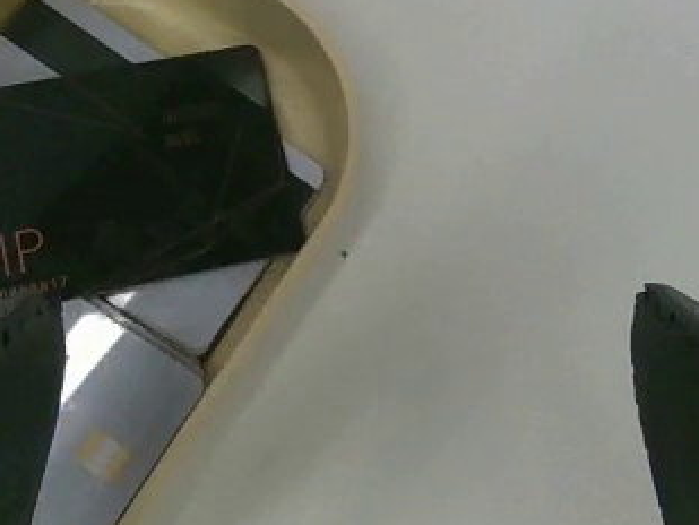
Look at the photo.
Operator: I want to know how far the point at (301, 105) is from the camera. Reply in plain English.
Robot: Close to 241 mm.
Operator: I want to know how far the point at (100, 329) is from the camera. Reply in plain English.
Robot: Close to 222 mm.
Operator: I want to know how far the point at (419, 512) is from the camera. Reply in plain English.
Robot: Close to 245 mm.
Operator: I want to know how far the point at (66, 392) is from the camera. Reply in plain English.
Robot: Close to 220 mm.
